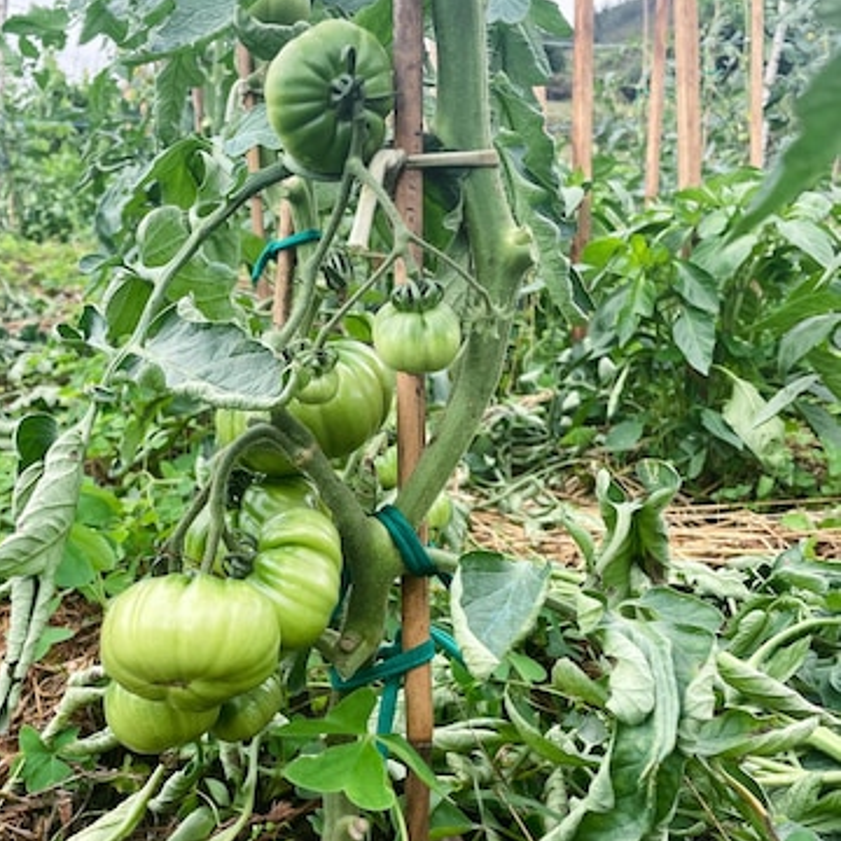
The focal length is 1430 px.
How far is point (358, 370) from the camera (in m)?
0.699
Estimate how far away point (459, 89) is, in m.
0.632
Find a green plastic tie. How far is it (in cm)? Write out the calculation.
Position in the image: (409, 545)
Edge pixels: (381, 508), (442, 582)
Size in pixels = √((442 - 381)² + (582 - 508)²) = 96 px
Real size ≈ 4.6 cm
Distance from the camera = focal length × real size / size in pixels = 1430 × 4.6 / 96 = 68.5 cm
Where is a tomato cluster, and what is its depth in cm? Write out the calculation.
Position in the image: (223, 627)
Edge pixels: (120, 741), (323, 512)
Size in pixels = √((323 - 120)² + (741 - 512)²) = 306 px
Real size ≈ 13.7 cm
Distance from the camera = focal length × real size / size in pixels = 1430 × 13.7 / 306 = 64.0 cm
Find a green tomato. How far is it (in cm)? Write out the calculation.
Position in the image: (190, 638)
Edge pixels: (101, 641), (279, 638)
Size in pixels = √((279 - 101)² + (641 - 638)²) = 178 px
Real size ≈ 7.7 cm
Distance from the camera = focal length × real size / size in pixels = 1430 × 7.7 / 178 = 61.9 cm
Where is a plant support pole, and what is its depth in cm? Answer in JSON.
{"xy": [657, 89], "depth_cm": 278.2}
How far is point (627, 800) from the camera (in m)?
0.624
